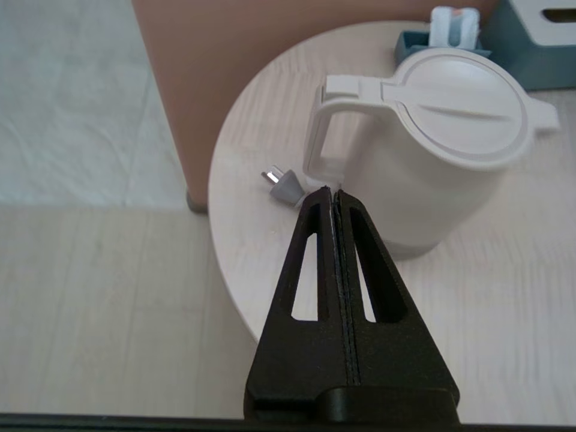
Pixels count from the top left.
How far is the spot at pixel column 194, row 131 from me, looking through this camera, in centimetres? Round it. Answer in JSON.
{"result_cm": 91}
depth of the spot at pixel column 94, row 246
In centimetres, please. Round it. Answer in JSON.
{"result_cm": 119}
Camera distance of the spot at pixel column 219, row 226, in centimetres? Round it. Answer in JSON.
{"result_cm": 44}
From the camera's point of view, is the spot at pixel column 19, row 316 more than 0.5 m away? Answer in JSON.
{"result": true}
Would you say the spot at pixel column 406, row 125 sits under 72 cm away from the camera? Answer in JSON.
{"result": true}
